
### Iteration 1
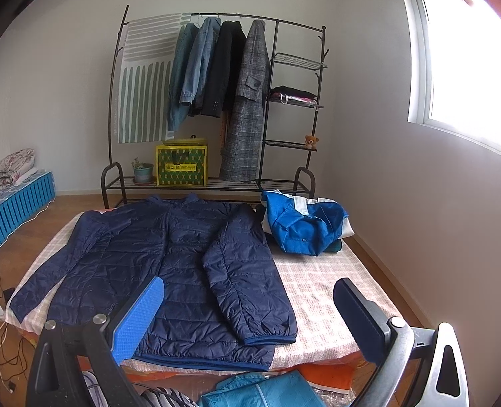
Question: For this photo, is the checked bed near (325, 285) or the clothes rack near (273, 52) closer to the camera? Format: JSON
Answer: {"result": "checked bed"}


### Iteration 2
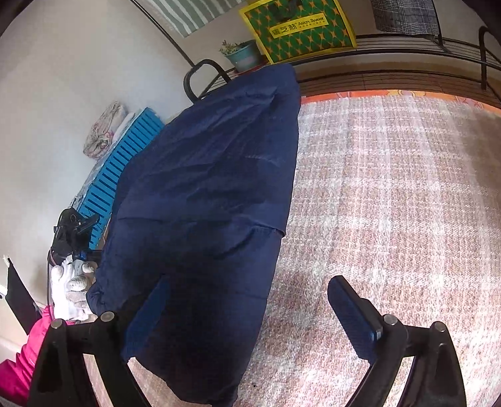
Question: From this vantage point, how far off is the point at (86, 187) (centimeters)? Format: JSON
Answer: {"result_cm": 143.9}

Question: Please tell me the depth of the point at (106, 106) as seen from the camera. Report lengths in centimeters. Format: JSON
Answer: {"result_cm": 152.9}

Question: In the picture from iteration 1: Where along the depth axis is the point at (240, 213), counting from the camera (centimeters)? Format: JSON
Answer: {"result_cm": 69.6}

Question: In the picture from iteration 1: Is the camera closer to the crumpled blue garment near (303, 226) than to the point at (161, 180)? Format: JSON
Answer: {"result": true}

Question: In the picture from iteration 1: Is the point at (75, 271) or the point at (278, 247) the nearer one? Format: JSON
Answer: {"result": "point at (75, 271)"}

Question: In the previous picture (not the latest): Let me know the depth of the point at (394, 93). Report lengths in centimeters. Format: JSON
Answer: {"result_cm": 92.5}

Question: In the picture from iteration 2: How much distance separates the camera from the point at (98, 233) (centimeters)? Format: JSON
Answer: {"result_cm": 135.8}

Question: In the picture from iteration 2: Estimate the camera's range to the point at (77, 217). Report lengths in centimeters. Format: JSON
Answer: {"result_cm": 26.9}

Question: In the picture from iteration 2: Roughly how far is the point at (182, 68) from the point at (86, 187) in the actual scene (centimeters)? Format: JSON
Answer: {"result_cm": 133.2}

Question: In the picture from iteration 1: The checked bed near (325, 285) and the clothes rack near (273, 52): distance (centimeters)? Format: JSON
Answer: {"result_cm": 134.7}

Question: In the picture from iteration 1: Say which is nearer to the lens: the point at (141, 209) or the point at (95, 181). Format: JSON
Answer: {"result": "point at (141, 209)"}

